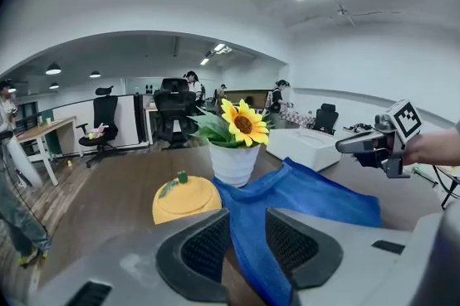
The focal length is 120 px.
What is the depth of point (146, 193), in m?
0.202
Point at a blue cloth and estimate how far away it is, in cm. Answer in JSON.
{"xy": [293, 187], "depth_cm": 26.2}
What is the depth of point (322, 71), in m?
2.391
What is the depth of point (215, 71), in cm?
505.0
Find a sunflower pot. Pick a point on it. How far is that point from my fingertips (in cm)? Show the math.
Where the fingertips would meet: pixel (256, 205), depth ≈ 11.0 cm
Sunflower pot: pixel (232, 165), depth ≈ 22.5 cm
Ahead = object depth - fingertip depth = 22.5 - 11.0 = 11.5 cm
Right of the fingertips ≈ -3.5 cm
Down from the fingertips ≈ -2.2 cm
Total distance = √(ahead² + right² + down²) = √(11.5² + (-3.5)² + (-2.2)²) = 12.2 cm
